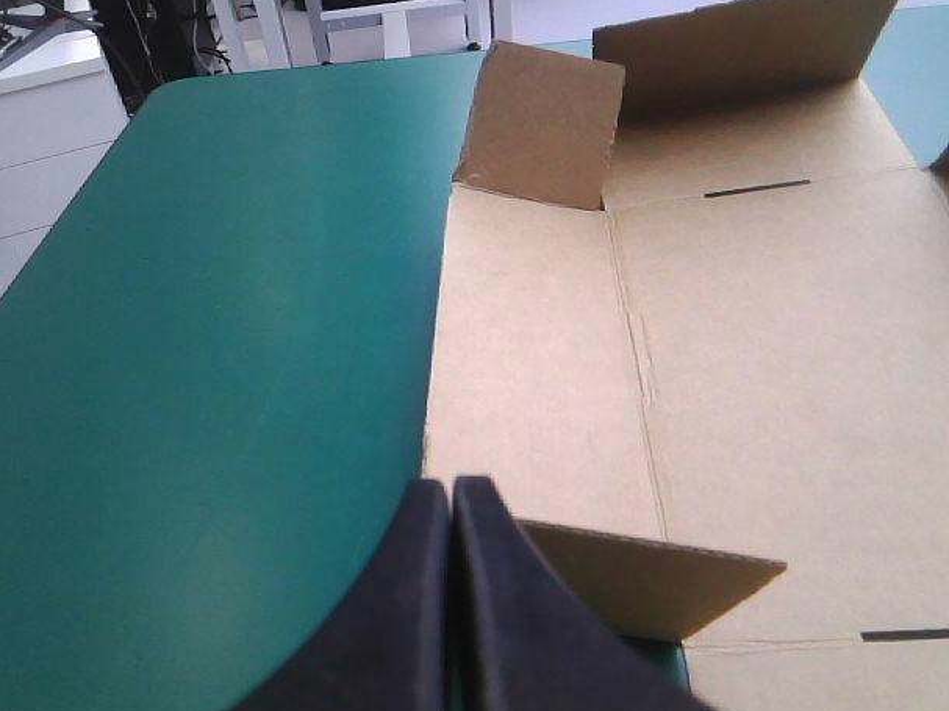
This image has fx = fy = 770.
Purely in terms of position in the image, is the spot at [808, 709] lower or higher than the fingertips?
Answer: lower
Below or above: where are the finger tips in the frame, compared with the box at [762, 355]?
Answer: below
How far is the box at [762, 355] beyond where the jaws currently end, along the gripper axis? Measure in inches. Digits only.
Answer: 9.3
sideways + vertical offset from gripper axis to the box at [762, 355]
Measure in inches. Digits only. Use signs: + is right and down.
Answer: (+6.0, +2.7)
